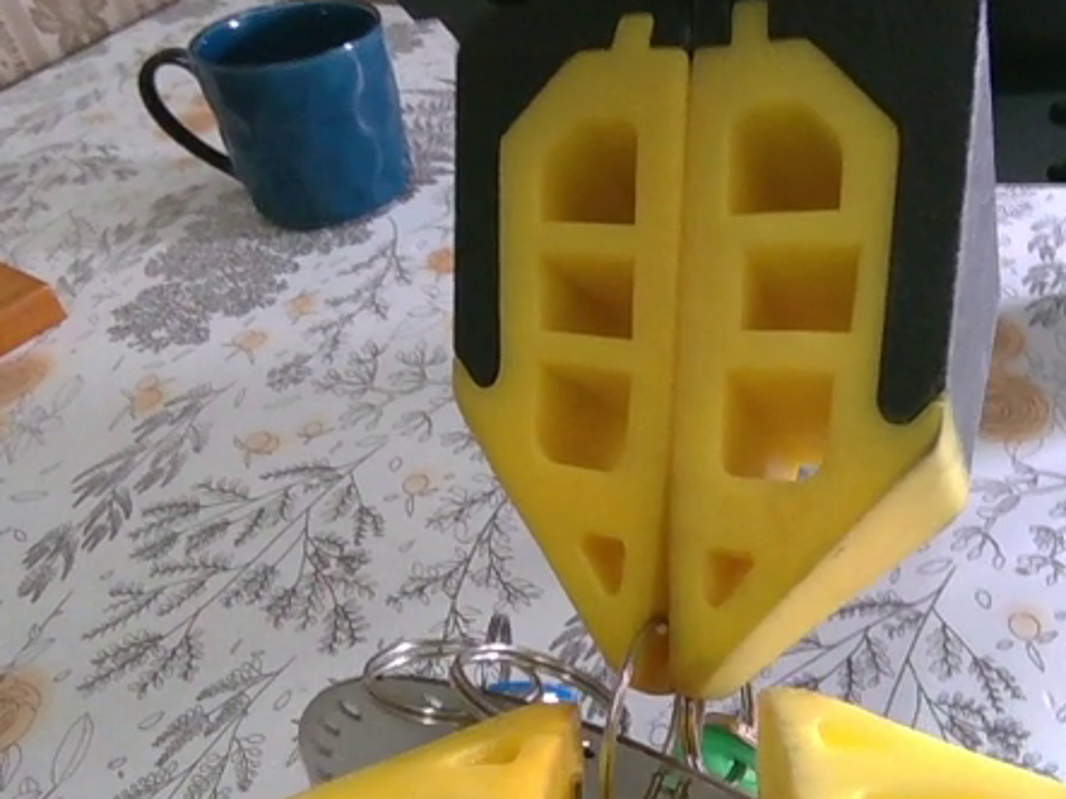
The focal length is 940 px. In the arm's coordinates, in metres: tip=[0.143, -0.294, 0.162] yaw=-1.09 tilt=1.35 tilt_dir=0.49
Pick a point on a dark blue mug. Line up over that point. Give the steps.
Dark blue mug: pixel (294, 73)
Where the gripper would land: (671, 741)
Offset right in the picture ≈ -0.160 m
Offset up in the picture ≈ 0.353 m
Picture right, in the arm's axes = (cos(yaw), sin(yaw)) = (cos(-1.09), sin(-1.09)) = (0.462, -0.887)
Picture up, in the arm's axes = (-sin(yaw), cos(yaw)) = (0.887, 0.462)
Move = offset right × picture right + offset up × picture up = -0.160 × (0.462, -0.887) + 0.353 × (0.887, 0.462) = (0.239, 0.305) m
New position = tip + move = (0.143, -0.294) + (0.239, 0.305) = (0.382, 0.011) m
Distance to move = √(0.239² + 0.305²) = 0.387 m
Lined up already (within 0.02 m)? 0.387 ≥ 0.02, so no
